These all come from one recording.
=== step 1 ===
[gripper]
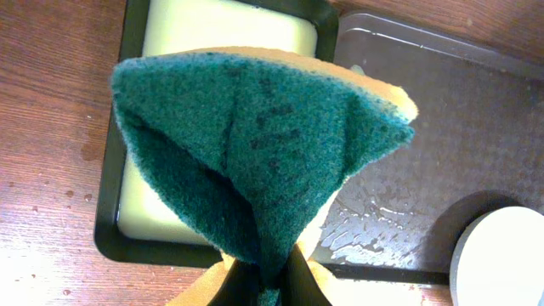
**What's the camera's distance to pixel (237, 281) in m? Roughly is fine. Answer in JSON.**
{"estimate_m": 0.07}

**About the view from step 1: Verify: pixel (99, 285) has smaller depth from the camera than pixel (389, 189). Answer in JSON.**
{"estimate": true}

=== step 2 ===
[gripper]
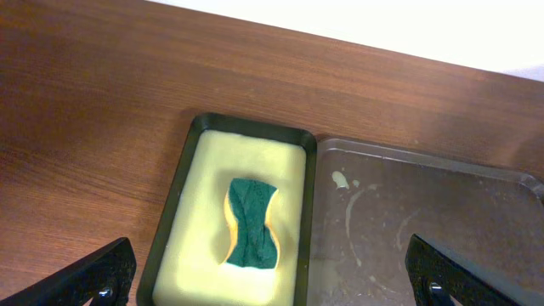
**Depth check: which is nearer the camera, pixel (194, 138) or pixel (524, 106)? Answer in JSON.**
{"estimate": "pixel (194, 138)"}

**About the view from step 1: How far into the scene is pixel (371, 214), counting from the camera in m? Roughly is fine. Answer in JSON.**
{"estimate_m": 0.33}

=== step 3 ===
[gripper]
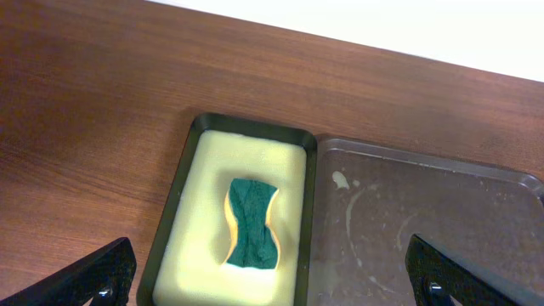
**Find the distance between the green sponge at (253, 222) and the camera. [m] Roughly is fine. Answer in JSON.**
{"estimate_m": 0.36}

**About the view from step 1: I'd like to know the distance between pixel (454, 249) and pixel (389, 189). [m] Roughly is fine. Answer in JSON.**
{"estimate_m": 0.13}

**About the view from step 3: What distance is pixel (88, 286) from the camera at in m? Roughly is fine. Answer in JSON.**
{"estimate_m": 0.07}

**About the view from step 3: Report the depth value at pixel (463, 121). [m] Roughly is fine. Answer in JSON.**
{"estimate_m": 0.54}

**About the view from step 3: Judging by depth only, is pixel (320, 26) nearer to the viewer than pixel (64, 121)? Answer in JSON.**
{"estimate": false}

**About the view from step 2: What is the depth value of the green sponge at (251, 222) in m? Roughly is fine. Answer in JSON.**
{"estimate_m": 0.36}

